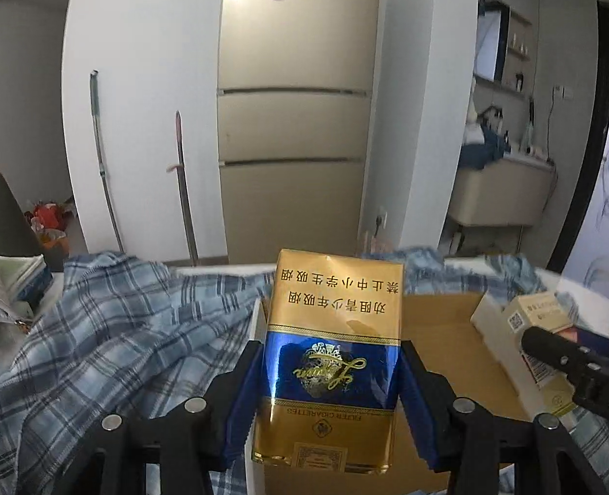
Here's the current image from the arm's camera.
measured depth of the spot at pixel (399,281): 4.5in
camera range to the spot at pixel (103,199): 53.2in
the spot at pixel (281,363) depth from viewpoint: 4.1in
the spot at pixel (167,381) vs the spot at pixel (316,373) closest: the spot at pixel (316,373)
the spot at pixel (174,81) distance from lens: 46.1in
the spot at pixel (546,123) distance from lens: 55.1in
